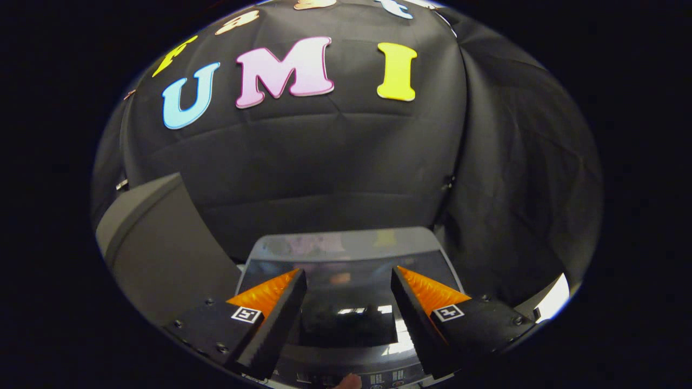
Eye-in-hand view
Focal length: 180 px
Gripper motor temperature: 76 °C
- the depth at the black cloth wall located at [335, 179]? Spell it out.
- sixty-eight centimetres
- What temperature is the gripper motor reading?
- 76 °C
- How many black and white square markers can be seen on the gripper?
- Two markers
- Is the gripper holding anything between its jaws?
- No, the jaws are open with nothing gripped between them.
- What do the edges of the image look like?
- The view is a rounded fisheye shape surrounded by black at the edges.
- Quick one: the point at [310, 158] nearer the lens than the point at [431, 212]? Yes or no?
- yes
